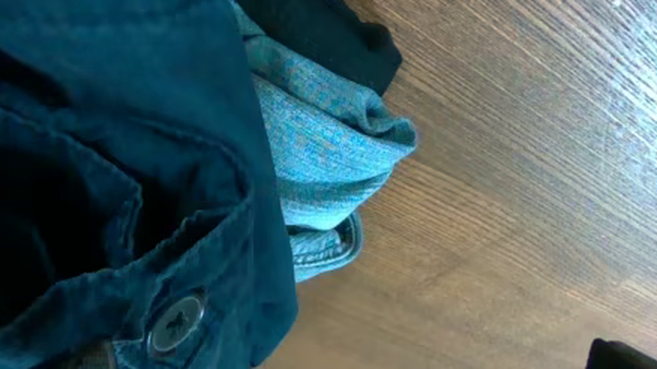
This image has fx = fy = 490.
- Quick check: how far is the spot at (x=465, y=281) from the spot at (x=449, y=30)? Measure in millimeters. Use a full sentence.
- The real-world distance between the spot at (x=465, y=281) and the spot at (x=449, y=30) is approximately 158 millimeters.
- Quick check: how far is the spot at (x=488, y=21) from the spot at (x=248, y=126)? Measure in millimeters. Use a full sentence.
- The real-world distance between the spot at (x=488, y=21) and the spot at (x=248, y=126) is approximately 90 millimeters.
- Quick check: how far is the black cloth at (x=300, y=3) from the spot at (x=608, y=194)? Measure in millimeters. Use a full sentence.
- The real-world distance between the black cloth at (x=300, y=3) and the spot at (x=608, y=194) is approximately 157 millimeters.
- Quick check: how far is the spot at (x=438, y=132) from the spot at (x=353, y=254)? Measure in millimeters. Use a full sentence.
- The real-world distance between the spot at (x=438, y=132) and the spot at (x=353, y=254) is approximately 64 millimeters.
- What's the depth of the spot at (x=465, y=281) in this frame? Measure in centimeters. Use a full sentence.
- Along the camera's viewing axis, the spot at (x=465, y=281) is 27.5 centimeters out.
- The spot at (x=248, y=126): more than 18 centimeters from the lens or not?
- no
